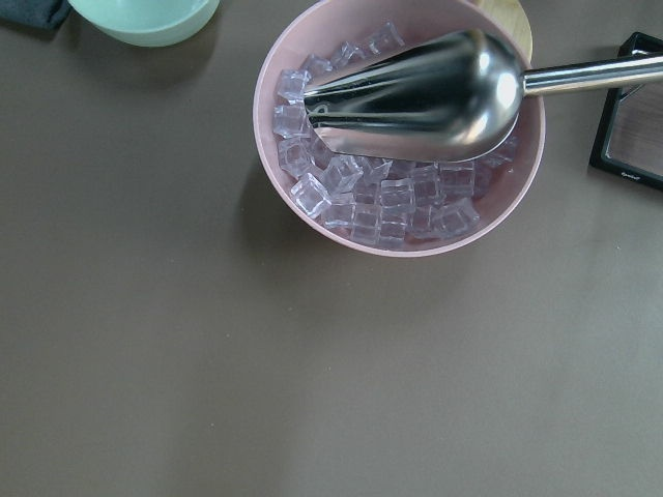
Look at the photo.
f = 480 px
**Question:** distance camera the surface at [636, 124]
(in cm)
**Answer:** 42.4cm

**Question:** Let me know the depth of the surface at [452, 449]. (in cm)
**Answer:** 37.7cm

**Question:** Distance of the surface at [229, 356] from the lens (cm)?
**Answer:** 38.4cm

